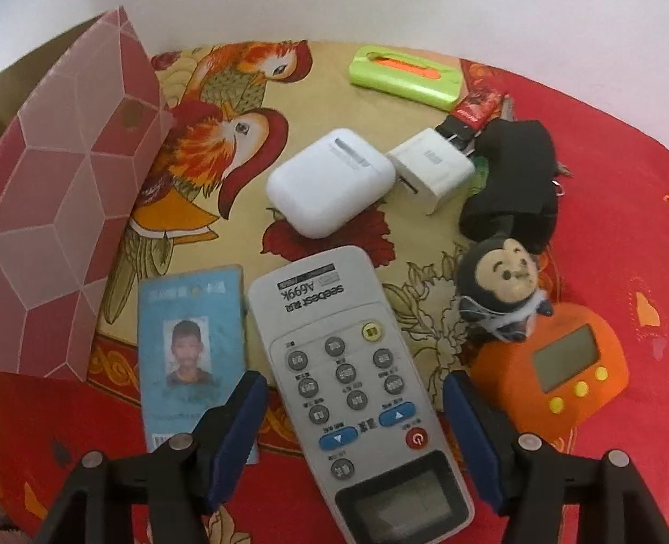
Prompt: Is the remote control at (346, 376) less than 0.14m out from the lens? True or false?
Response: true

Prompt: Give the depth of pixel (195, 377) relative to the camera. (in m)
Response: It's about 0.118m away.

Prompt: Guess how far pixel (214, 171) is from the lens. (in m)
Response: Roughly 0.153m.

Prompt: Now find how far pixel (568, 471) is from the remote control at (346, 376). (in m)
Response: Around 0.078m, point to point.

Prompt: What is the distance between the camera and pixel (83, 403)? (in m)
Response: Depth: 0.115m.

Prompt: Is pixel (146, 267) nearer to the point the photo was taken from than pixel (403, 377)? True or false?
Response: false

